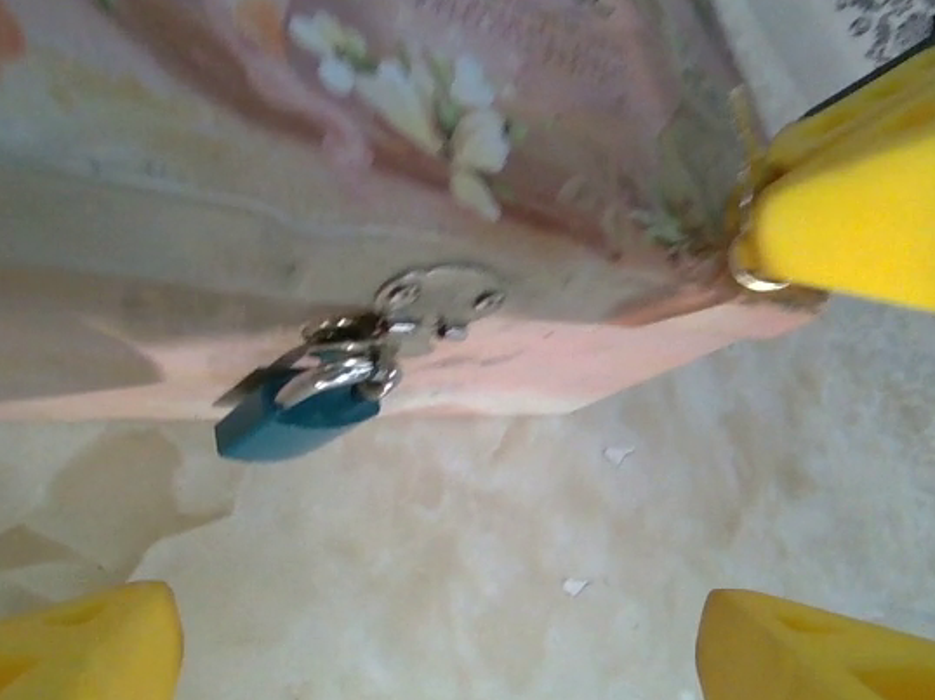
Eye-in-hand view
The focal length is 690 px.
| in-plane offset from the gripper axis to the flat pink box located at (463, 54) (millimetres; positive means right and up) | 4, 70 |
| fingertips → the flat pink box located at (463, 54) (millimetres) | 87 |
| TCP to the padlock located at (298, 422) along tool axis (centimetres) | 3.9 |
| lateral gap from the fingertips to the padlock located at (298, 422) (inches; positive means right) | -1.0 |
